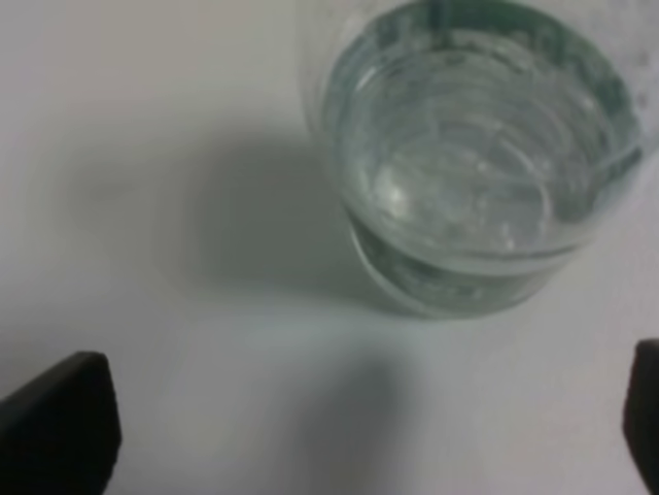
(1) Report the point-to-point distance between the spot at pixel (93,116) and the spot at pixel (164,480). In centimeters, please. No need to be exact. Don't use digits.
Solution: Thirteen centimetres.
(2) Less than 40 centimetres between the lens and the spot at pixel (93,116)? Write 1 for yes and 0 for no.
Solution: 1
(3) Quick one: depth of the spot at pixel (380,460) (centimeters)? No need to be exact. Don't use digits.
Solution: Seventeen centimetres.
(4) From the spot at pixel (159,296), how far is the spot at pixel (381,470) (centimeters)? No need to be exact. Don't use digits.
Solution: Nine centimetres.
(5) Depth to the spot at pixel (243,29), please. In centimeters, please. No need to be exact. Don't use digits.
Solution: Twenty-three centimetres.
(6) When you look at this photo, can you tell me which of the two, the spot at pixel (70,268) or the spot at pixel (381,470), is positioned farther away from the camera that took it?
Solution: The spot at pixel (70,268).
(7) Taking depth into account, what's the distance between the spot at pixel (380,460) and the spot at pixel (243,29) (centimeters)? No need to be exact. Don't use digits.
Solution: Fifteen centimetres.
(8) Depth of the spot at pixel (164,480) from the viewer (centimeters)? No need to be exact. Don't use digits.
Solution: Eighteen centimetres.
